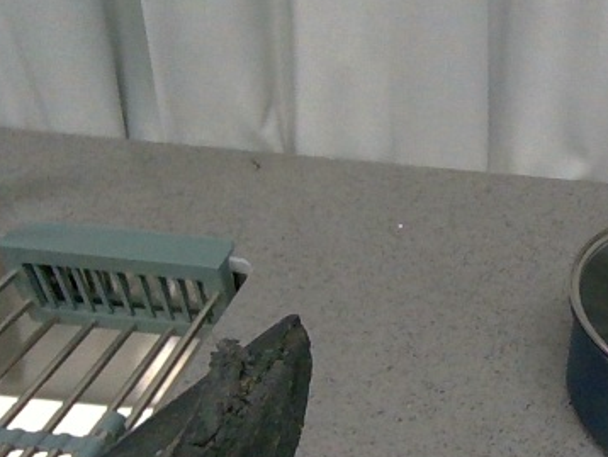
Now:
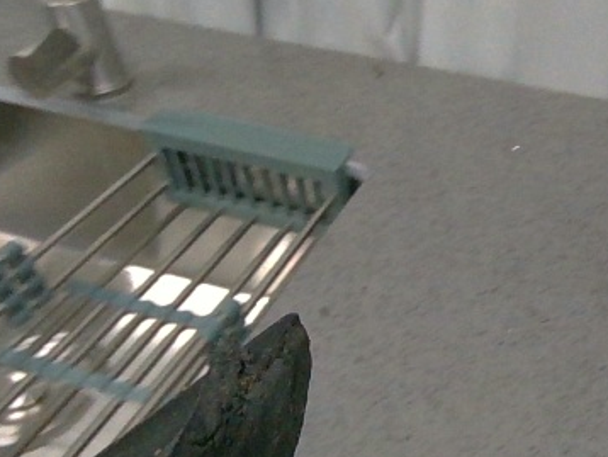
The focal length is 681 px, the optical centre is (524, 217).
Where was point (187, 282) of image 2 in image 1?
[59, 404]
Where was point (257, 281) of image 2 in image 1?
[139, 392]
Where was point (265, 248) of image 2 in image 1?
[147, 356]
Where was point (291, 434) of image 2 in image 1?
on the gripper
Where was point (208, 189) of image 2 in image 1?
[78, 302]
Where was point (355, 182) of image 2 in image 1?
[240, 277]
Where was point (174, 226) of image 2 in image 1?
[41, 346]
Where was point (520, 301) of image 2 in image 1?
[415, 376]
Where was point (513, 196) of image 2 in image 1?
[400, 274]
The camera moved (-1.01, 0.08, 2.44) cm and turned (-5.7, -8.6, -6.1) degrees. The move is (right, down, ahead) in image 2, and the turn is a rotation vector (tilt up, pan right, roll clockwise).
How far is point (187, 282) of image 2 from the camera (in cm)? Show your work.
In image 1: (59, 404)
Lens distortion: small
With the camera's turn undone = (59, 404) rotated by (5.7, 8.6, 6.1) degrees = (191, 281)
Parallax in x = 191 - 187 = 4 px, too small to triangulate
Depth by eye ~ 54.9 cm
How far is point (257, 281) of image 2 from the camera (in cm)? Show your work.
In image 1: (139, 392)
Lens distortion: small
With the camera's turn undone = (139, 392) rotated by (5.7, 8.6, 6.1) degrees = (258, 279)
Parallax in y = 279 - 281 = -2 px, too small to triangulate
Depth by eye ~ 55.6 cm
